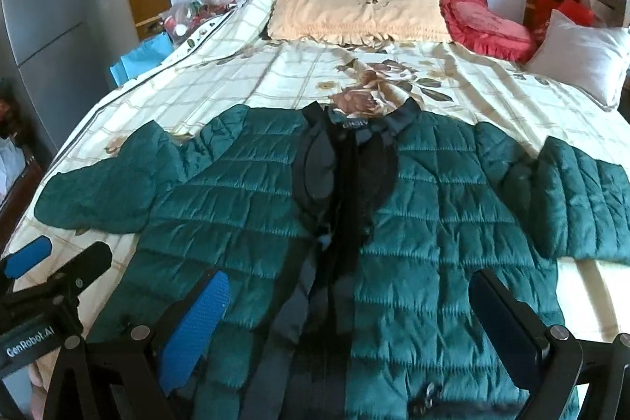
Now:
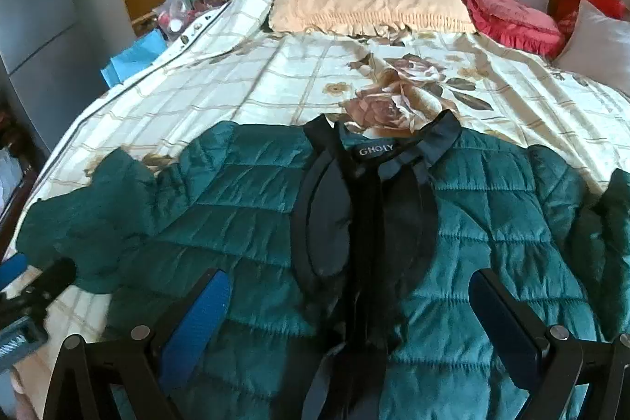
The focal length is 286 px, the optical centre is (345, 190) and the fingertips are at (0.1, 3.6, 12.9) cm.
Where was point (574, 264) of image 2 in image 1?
[505, 198]
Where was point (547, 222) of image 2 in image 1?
[483, 171]
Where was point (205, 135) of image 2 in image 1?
[224, 114]
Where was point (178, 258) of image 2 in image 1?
[205, 194]
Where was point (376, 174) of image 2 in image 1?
[354, 138]
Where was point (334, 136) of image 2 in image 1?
[324, 115]
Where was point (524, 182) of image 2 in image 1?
[467, 145]
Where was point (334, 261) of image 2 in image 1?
[323, 190]
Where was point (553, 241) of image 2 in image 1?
[488, 183]
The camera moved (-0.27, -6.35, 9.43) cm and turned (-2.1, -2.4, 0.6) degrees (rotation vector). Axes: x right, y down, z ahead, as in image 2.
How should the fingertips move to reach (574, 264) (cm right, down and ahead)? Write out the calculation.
Match in image 1: (505, 198)
Lens distortion: too large to triangulate
Estimated depth: about 17.3 cm
Right of the camera: about 18.9 cm
Down from the camera: about 6.2 cm
Offset = (right, down, depth) - fingertips = (18.9, 6.2, 17.3) - (0.1, 3.6, 12.9) = (18.8, 2.6, 4.4) cm
Is that point where the fingertips would close? no
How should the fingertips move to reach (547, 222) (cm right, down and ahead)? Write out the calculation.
Match in image 1: (483, 171)
Lens distortion: too large to triangulate
Estimated depth: about 20.6 cm
Right of the camera: about 17.9 cm
Down from the camera: about 2.9 cm
Offset = (right, down, depth) - fingertips = (17.9, 2.9, 20.6) - (0.1, 3.6, 12.9) = (17.8, -0.7, 7.7) cm
Is that point where the fingertips would close? no
